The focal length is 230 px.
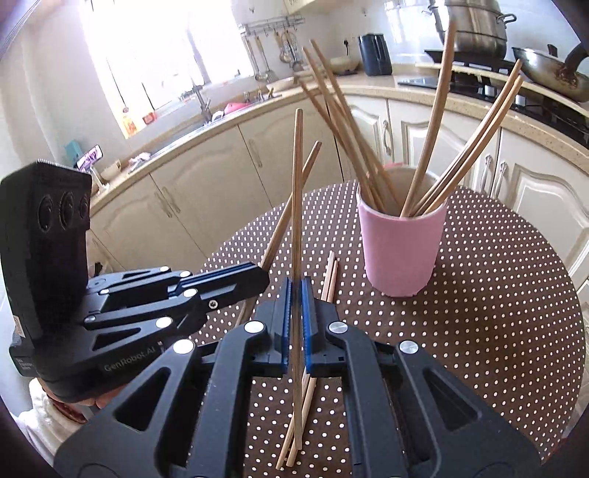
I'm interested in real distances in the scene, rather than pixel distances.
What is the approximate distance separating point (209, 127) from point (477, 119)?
3.038 feet

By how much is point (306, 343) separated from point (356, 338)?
0.018 meters

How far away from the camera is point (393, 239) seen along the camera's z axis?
0.558ft

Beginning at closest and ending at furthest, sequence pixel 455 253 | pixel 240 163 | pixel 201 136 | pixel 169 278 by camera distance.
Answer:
pixel 169 278
pixel 455 253
pixel 201 136
pixel 240 163

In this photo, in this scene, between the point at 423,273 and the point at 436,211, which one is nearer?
the point at 436,211

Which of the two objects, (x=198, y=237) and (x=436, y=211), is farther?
(x=198, y=237)

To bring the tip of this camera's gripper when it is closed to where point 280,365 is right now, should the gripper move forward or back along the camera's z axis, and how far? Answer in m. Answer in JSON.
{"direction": "back", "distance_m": 0.064}

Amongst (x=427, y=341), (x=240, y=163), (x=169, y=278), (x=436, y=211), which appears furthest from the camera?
(x=240, y=163)

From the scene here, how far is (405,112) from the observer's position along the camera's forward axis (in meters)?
0.597

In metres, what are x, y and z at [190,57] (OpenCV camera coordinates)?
(-0.696, -1.116, 1.069)

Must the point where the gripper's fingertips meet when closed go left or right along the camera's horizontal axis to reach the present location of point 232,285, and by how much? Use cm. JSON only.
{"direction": "left", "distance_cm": 3.9}

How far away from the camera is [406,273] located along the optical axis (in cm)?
19.2

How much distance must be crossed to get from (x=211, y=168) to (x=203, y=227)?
0.289 metres

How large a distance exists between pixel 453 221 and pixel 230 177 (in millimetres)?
892

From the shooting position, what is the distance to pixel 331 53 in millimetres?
1308

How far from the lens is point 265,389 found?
0.183 m

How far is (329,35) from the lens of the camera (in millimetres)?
1214

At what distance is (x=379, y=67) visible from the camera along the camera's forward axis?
82.6cm

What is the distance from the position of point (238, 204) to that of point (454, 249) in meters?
0.950

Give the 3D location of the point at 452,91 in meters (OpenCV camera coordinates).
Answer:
(0.457, -0.395, 0.456)

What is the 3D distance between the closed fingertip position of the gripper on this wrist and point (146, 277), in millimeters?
104

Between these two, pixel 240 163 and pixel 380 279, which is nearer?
pixel 380 279

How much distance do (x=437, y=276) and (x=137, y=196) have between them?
3.433 ft

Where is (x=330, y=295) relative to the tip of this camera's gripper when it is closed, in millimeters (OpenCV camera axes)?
(38, 40, 112)

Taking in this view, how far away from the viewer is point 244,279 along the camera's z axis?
135 mm

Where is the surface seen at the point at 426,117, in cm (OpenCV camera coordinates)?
(38.6, -32.3, 53.2)

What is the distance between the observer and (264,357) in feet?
0.223
